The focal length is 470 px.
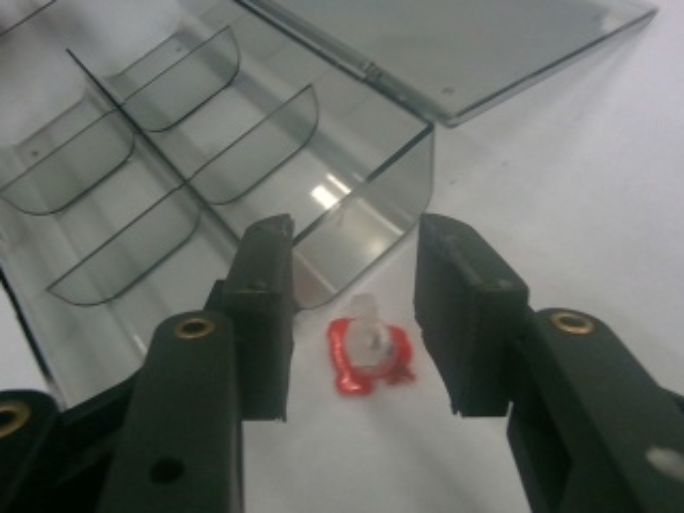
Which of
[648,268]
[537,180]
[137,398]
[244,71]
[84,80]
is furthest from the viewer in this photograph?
[84,80]

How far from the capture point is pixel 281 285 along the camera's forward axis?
0.08 meters

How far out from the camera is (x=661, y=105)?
172mm

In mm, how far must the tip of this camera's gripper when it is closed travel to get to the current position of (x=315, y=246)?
57

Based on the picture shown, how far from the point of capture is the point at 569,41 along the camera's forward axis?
0.637ft

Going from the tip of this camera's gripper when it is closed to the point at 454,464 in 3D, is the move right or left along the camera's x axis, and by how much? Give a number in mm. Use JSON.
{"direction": "right", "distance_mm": 27}

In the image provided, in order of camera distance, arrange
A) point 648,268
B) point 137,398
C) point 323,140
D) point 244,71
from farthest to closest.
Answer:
point 244,71 > point 323,140 > point 648,268 > point 137,398

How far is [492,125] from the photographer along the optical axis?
18.1cm

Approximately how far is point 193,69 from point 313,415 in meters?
0.18

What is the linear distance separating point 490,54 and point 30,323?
0.708ft

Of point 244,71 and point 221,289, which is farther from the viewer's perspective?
point 244,71

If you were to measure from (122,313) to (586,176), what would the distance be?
17.2cm

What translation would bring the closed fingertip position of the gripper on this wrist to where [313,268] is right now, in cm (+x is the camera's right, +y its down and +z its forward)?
(-1.4, -0.2, 5.1)

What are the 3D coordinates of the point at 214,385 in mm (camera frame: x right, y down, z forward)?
(-17, 17, 60)

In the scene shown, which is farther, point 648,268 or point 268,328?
point 648,268

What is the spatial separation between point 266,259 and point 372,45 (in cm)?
16.3

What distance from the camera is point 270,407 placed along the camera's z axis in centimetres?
7.7

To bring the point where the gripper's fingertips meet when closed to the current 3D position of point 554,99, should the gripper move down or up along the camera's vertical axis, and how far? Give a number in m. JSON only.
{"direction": "up", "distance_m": 0.067}

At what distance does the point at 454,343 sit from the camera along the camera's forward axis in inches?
3.16

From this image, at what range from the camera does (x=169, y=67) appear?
0.755 feet

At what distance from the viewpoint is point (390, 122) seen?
19.0 cm

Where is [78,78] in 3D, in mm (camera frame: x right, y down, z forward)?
(-142, -96, 242)

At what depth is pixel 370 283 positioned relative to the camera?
0.16 m

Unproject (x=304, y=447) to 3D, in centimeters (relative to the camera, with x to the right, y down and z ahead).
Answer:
(-1.1, 5.6, 13.6)

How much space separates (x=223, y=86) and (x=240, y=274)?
0.537 feet

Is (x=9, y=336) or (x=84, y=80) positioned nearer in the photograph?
(x=9, y=336)
